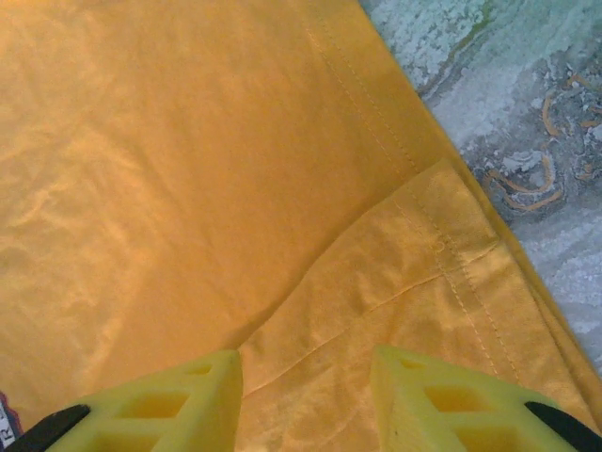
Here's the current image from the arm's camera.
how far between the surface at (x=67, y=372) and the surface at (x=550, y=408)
~257 mm
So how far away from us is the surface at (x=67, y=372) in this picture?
The surface at (x=67, y=372) sits about 226 mm away.
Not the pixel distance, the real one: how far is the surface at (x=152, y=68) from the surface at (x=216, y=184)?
It comes to 70 mm.
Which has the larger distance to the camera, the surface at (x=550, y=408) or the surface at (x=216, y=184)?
The surface at (x=216, y=184).
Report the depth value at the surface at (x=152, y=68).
Somewhere near 184 mm.
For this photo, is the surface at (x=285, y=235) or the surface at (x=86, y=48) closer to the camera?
The closer one is the surface at (x=285, y=235).
